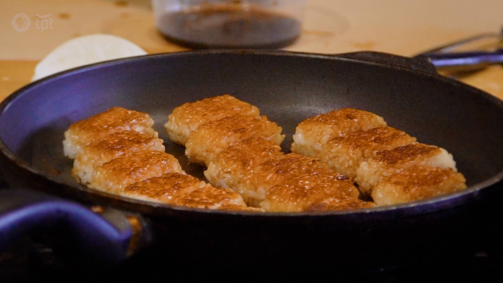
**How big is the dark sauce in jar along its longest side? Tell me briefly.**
In real life, the dark sauce in jar is about 103 mm long.

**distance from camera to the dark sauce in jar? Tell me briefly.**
The camera sees the dark sauce in jar at a depth of 580 mm.

